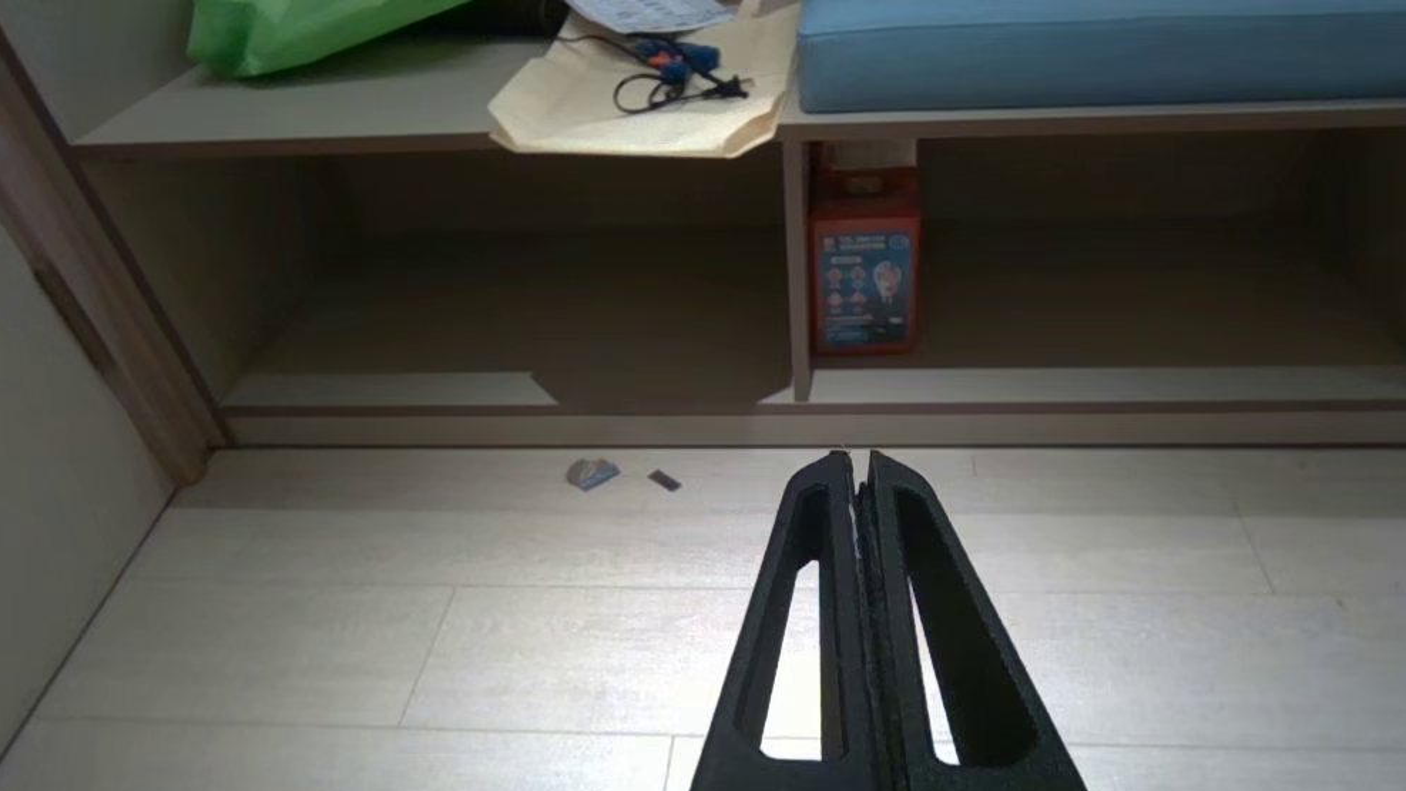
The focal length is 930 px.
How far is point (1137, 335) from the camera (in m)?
1.247
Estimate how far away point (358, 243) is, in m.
1.543
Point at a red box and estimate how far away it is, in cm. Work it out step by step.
Pixel: (863, 201)
Opposite edges: (865, 171), (865, 354)
Size in pixels = 354 - 171 = 183 px
True size ≈ 23.1 cm
Depth = focal length · true size / size in pixels = 930 · 23.1 / 183 = 117.4 cm
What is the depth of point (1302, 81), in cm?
91.4
